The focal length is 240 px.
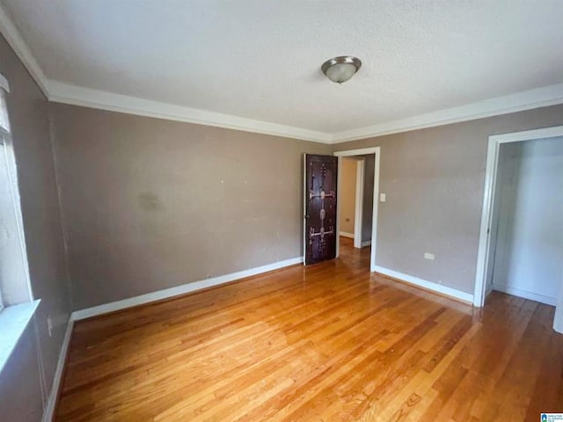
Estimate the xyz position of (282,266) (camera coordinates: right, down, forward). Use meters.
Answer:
(0.02, 0.96, 4.08)

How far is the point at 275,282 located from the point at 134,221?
6.62 ft

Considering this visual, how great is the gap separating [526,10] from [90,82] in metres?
3.21

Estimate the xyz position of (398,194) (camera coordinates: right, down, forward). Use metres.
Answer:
(1.76, -0.24, 3.54)

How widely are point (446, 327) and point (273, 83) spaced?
116 inches

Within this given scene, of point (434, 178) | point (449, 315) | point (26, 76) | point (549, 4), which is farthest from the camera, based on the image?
point (434, 178)

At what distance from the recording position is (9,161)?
129cm

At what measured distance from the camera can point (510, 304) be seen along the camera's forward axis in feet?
9.36

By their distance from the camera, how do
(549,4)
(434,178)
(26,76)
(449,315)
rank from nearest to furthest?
(549,4) < (26,76) < (449,315) < (434,178)

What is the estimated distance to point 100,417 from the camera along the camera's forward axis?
146cm

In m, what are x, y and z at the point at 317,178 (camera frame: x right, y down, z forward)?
(0.63, -0.57, 4.17)

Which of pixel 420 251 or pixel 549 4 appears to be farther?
pixel 420 251

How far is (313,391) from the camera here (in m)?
1.64

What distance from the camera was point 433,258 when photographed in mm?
3221

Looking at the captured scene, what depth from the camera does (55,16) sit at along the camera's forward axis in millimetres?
1312

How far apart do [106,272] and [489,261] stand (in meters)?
4.61

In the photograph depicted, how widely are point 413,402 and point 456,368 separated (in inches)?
22.1

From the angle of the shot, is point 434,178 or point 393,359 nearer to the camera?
point 393,359

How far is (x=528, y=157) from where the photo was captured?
2.92 metres

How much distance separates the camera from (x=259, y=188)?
3.66 metres

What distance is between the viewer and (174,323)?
2.48 metres

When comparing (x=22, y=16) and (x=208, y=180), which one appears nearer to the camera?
(x=22, y=16)

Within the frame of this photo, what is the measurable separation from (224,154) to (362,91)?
1891 mm
